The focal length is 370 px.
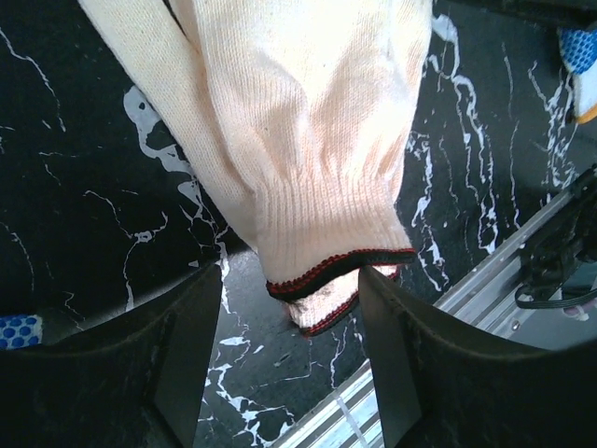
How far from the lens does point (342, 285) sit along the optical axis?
0.170 m

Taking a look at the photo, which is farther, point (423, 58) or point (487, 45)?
point (487, 45)

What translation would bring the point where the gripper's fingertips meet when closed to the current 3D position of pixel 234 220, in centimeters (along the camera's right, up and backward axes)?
(-2.5, 2.2, -1.4)

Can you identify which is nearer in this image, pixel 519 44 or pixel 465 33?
pixel 465 33

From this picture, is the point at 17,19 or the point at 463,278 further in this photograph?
the point at 463,278

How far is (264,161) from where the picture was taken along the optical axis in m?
0.150

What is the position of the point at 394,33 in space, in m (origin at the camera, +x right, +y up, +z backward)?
(0.049, 0.092, -0.171)

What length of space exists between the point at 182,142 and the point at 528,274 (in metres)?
0.316

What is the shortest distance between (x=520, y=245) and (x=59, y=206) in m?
0.336

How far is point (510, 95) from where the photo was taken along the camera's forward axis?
25.9 centimetres

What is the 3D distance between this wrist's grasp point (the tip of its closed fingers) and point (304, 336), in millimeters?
74

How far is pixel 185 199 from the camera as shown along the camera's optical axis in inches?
6.23

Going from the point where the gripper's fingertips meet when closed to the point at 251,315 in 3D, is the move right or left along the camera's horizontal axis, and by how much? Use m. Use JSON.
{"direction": "left", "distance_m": 0.020}

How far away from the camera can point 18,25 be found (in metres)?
0.118

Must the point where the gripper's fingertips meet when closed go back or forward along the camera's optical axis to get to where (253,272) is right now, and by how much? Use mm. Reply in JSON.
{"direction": "forward", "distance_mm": 34}

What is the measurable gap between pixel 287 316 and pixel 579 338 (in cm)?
40.4

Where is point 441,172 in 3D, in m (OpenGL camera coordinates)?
(0.098, 0.036, -0.239)

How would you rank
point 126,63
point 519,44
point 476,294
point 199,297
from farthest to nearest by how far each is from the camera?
point 476,294 → point 519,44 → point 126,63 → point 199,297

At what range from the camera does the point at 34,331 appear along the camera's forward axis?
0.132 metres

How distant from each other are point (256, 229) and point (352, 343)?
0.380ft

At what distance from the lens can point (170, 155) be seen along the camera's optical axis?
0.496 ft

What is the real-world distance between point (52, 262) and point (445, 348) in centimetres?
13.9

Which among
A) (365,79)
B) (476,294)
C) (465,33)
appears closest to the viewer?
(365,79)

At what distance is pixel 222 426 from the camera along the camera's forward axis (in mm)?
194

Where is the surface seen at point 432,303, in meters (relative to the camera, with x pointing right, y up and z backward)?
(0.103, -0.056, -0.265)

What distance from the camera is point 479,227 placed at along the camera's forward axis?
0.900ft

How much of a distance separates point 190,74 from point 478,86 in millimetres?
192
